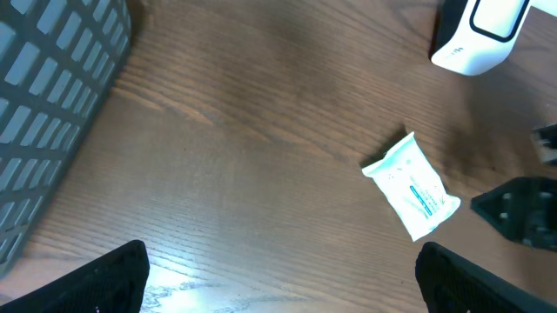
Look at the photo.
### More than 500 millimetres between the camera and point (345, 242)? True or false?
false

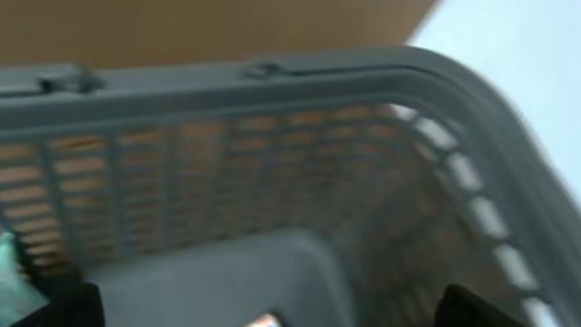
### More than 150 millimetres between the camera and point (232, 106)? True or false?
true

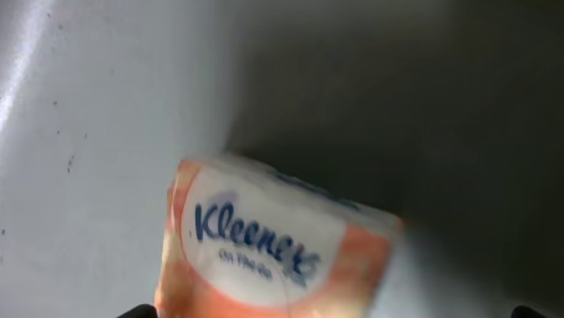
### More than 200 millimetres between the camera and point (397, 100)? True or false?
false

